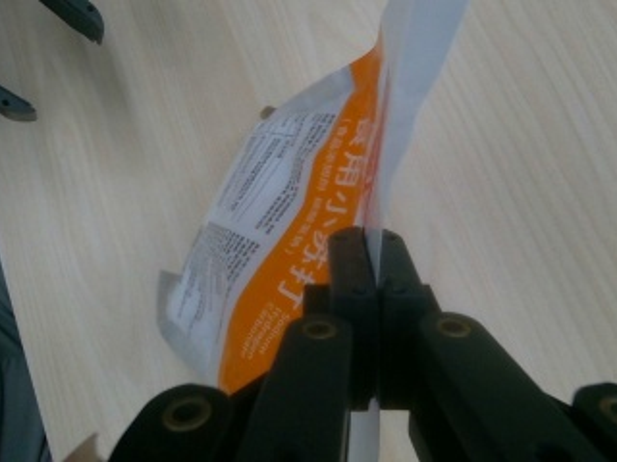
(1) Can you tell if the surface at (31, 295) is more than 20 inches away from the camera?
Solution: no
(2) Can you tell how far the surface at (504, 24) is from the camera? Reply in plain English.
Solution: The surface at (504, 24) sits 10.0 inches from the camera.
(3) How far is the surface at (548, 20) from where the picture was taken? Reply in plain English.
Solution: The surface at (548, 20) is at a depth of 9.9 inches.
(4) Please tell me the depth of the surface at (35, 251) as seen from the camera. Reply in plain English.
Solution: From the viewpoint of this photo, the surface at (35, 251) is 10.7 inches away.
